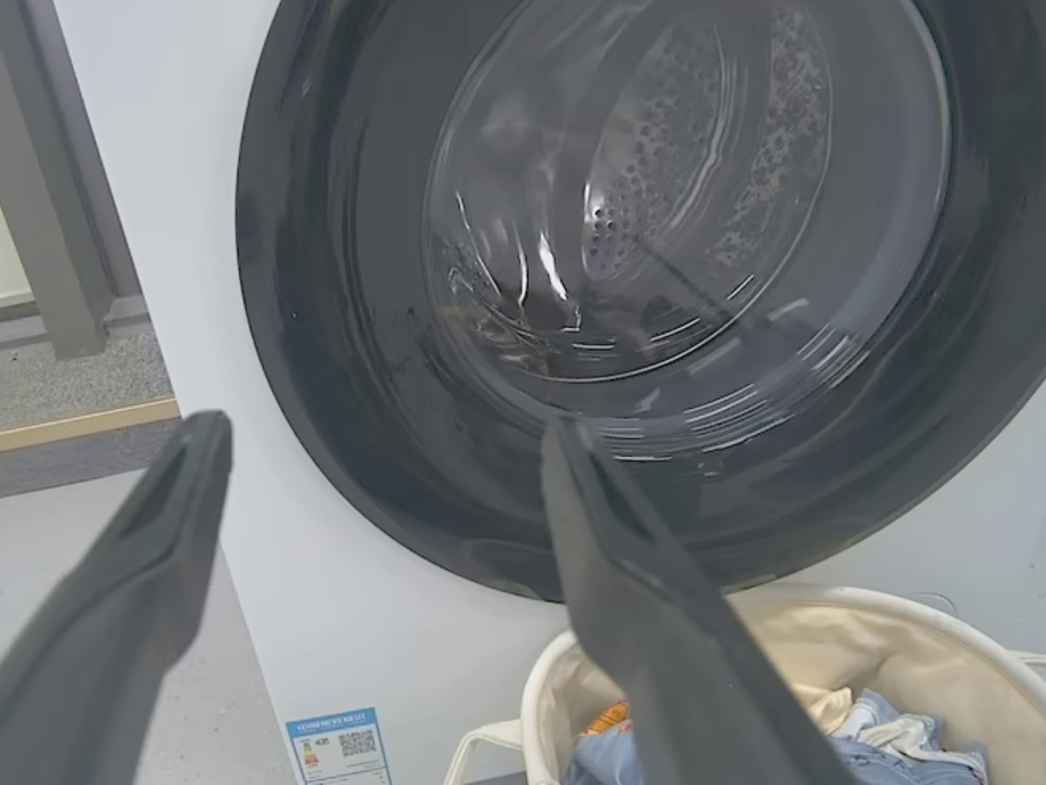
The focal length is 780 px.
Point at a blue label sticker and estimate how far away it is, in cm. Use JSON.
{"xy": [335, 741], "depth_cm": 55.5}
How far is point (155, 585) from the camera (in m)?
0.081
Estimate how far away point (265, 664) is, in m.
0.515
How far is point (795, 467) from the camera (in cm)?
47.2
